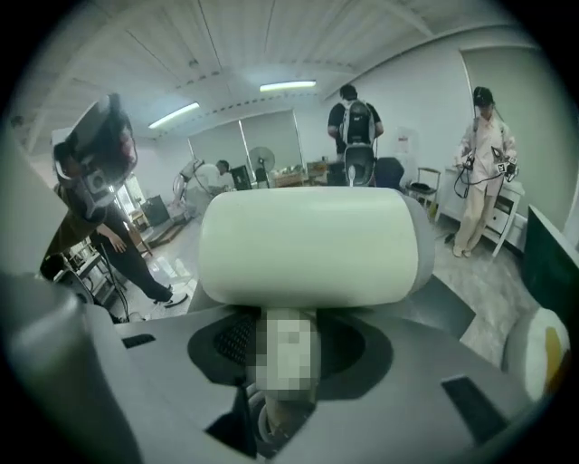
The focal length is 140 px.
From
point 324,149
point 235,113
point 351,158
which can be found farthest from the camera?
point 324,149

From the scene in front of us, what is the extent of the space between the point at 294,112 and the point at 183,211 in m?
4.363

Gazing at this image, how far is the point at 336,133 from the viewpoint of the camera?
1.250 m

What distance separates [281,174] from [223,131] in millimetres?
2127

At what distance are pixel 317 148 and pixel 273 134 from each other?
1.431 m

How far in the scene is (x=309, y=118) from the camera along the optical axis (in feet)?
10.969

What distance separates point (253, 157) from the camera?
11.382 ft

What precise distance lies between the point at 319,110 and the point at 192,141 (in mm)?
3832

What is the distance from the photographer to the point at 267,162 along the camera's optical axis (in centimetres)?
360.5

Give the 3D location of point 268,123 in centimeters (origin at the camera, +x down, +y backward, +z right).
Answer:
(-308.6, -327.5, -62.2)

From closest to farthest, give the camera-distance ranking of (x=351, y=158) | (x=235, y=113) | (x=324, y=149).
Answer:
(x=351, y=158), (x=235, y=113), (x=324, y=149)

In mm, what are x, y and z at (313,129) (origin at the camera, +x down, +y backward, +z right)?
(-3115, -3539, 706)

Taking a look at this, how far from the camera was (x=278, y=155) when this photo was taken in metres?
3.853

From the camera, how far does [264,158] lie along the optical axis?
3.525m

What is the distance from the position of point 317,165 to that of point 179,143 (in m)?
4.237

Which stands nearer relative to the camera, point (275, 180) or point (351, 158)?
point (351, 158)

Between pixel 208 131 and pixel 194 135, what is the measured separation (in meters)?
0.415

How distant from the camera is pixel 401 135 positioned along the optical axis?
5.732ft

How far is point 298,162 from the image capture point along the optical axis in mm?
4102

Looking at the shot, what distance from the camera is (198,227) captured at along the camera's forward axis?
3150mm

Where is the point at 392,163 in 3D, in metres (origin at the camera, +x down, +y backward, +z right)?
(-0.946, -1.514, 1.407)

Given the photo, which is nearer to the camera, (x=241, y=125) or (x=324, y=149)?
(x=241, y=125)
